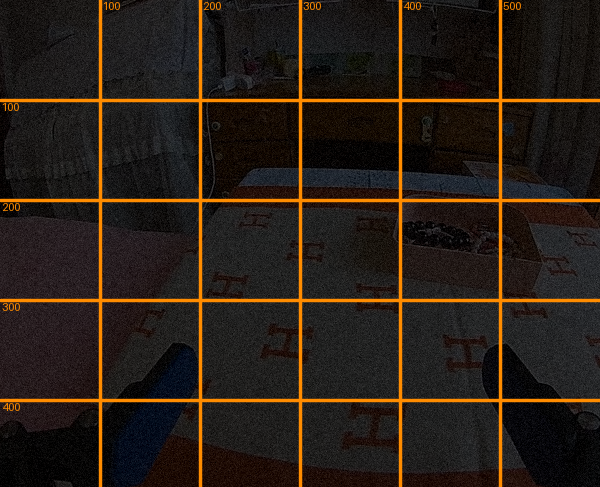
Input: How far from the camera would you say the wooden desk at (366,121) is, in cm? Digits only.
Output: 106.2
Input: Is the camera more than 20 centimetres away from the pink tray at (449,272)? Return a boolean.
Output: True
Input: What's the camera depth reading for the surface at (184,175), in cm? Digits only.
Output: 128.9
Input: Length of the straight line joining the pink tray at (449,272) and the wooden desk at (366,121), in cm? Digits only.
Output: 83.7
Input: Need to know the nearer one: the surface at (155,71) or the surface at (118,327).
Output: surface at (118,327)
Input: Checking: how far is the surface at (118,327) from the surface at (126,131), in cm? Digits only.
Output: 97.5
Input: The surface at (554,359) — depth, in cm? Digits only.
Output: 25.0
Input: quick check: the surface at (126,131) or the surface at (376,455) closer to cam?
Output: surface at (376,455)
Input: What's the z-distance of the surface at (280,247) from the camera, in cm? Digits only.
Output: 45.1
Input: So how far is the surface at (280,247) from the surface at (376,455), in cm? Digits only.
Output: 29.3
